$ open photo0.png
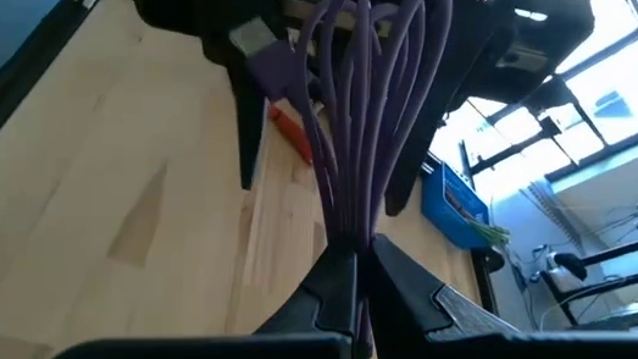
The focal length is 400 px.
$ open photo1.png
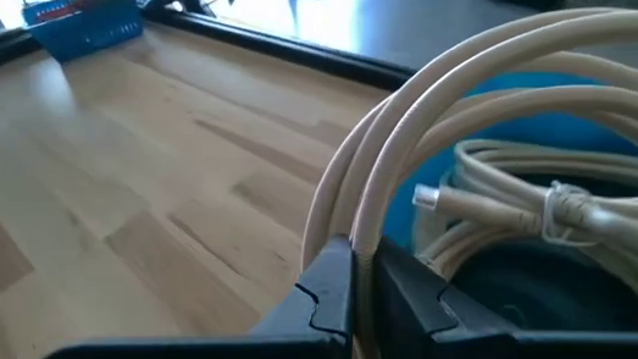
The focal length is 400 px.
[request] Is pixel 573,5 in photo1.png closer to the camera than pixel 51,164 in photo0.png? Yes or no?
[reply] no
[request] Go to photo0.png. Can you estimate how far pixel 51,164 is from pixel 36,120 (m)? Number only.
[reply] 0.041
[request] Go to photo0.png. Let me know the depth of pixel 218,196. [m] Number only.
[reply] 0.416
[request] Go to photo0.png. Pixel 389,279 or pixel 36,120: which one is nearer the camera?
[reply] pixel 389,279
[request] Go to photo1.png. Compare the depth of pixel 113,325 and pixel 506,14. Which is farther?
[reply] pixel 506,14
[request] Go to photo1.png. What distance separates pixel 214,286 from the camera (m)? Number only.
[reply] 0.260
